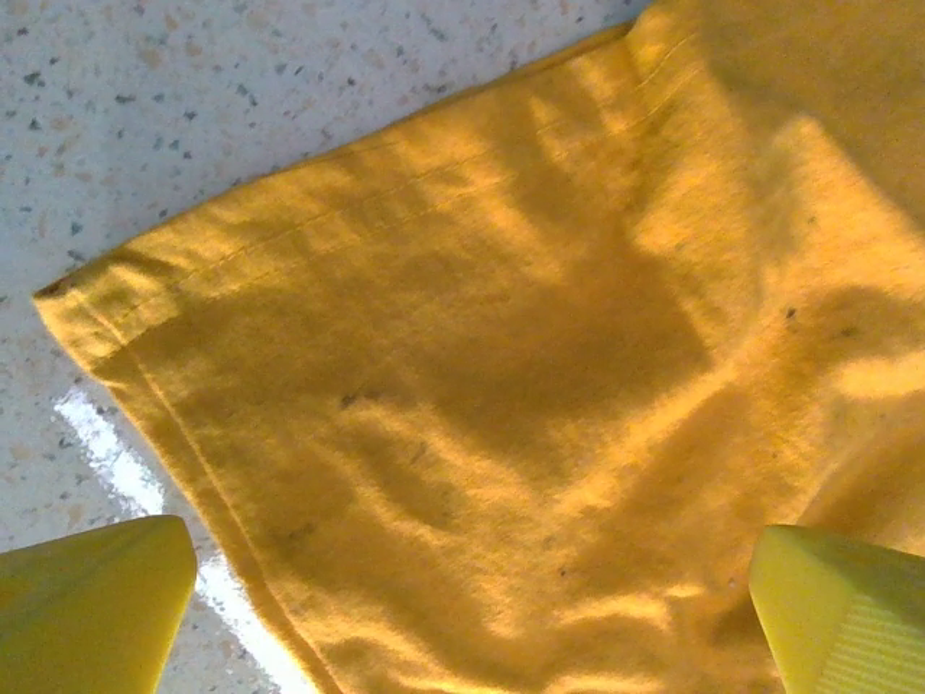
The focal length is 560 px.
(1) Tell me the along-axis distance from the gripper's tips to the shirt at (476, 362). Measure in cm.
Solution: 5.7
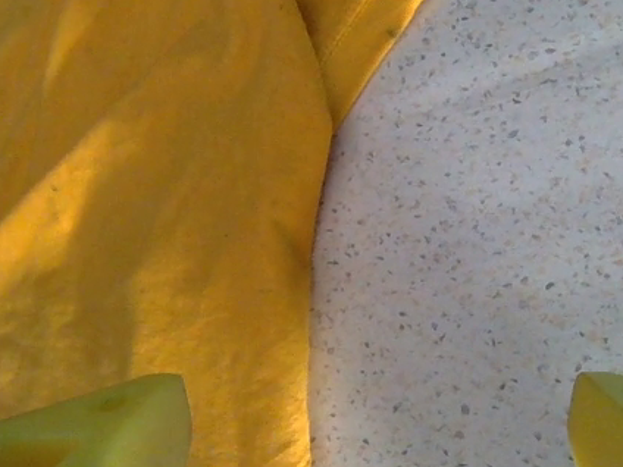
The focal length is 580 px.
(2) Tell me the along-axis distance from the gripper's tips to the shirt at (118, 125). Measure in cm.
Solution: 20.8
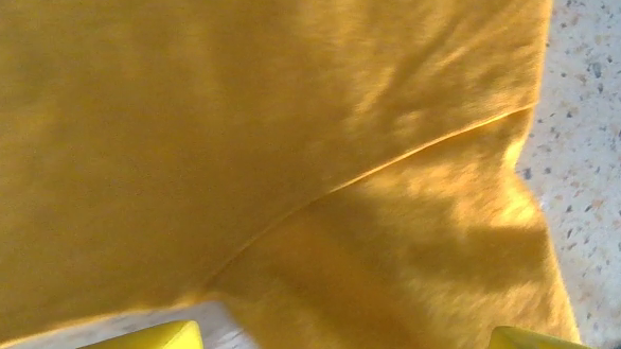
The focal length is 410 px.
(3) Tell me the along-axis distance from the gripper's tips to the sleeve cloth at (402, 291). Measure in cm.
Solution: 2.8
